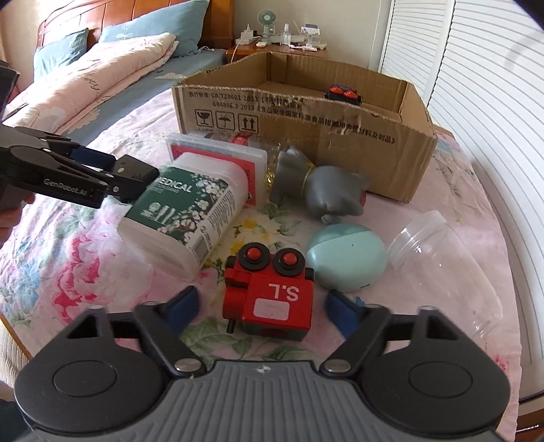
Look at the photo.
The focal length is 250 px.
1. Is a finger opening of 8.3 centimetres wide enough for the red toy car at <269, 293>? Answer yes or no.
yes
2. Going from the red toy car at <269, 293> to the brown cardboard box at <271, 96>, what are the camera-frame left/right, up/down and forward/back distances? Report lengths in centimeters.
right 0.4, then up 14.6, then forward 5.6
